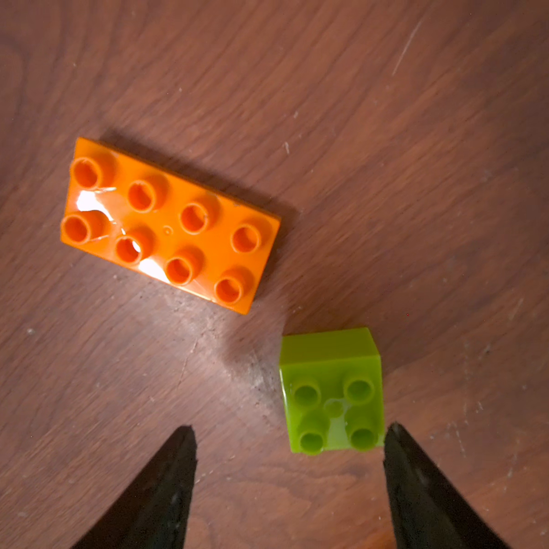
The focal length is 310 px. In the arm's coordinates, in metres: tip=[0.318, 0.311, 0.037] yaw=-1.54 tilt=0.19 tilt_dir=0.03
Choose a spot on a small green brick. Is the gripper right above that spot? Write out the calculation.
Small green brick: at (331, 395)
Going straight down, the gripper lands at: (293, 430)
Offset right in the picture ≈ 0.012 m
Offset up in the picture ≈ 0.011 m
Picture right, in the arm's axes = (cos(yaw), sin(yaw)) = (cos(-1.54), sin(-1.54)) = (0.031, -1.000)
Picture up, in the arm's axes = (-sin(yaw), cos(yaw)) = (1.000, 0.031)
Move = offset right × picture right + offset up × picture up = 0.012 × (0.031, -1.000) + 0.011 × (1.000, 0.031) = (0.011, -0.012) m
Target = tip + move = (0.318, 0.311) + (0.011, -0.012) = (0.329, 0.299) m
Distance to move = √(0.011² + (-0.012)²) = 0.016 m
Lined up (within 0.02 m)? 0.016 < 0.02, so yes
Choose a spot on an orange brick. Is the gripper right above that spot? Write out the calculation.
Orange brick: at (169, 225)
Going straight down, the gripper lands at: (293, 430)
Offset right in the picture ≈ -0.040 m
Offset up in the picture ≈ 0.059 m
Picture right, in the arm's axes = (cos(yaw), sin(yaw)) = (cos(-1.54), sin(-1.54)) = (0.031, -1.000)
Picture up, in the arm's axes = (-sin(yaw), cos(yaw)) = (1.000, 0.031)
Move = offset right × picture right + offset up × picture up = -0.040 × (0.031, -1.000) + 0.059 × (1.000, 0.031) = (0.058, 0.042) m
Target = tip + move = (0.318, 0.311) + (0.058, 0.042) = (0.376, 0.353) m
Distance to move = √(0.058² + 0.042²) = 0.072 m
Lined up (within 0.02 m)? 0.072 ≥ 0.02, so no
